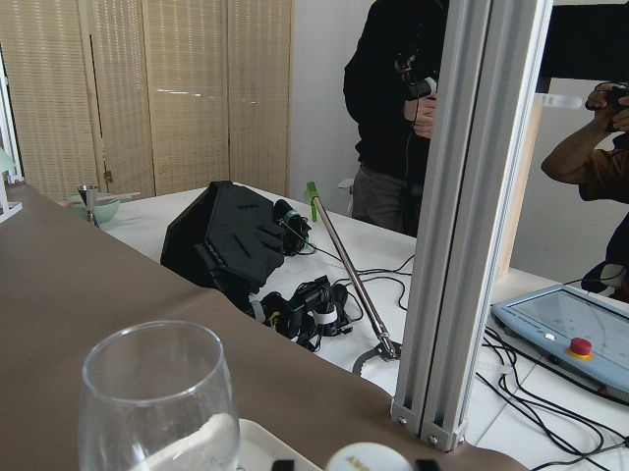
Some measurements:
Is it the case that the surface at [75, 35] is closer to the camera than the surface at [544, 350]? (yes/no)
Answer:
no
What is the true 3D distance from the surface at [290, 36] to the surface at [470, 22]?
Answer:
Best guess: 2.272 meters.
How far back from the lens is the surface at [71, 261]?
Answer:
0.756 meters or so.
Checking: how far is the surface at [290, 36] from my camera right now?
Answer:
Around 2.390 meters.
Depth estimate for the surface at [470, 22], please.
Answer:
The surface at [470, 22] sits about 0.314 meters away.
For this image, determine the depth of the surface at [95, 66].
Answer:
Estimated at 1.617 meters.
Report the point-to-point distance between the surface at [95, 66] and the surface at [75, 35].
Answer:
Straight line: 0.112 meters.
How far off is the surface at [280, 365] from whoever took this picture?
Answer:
Roughly 0.521 meters.
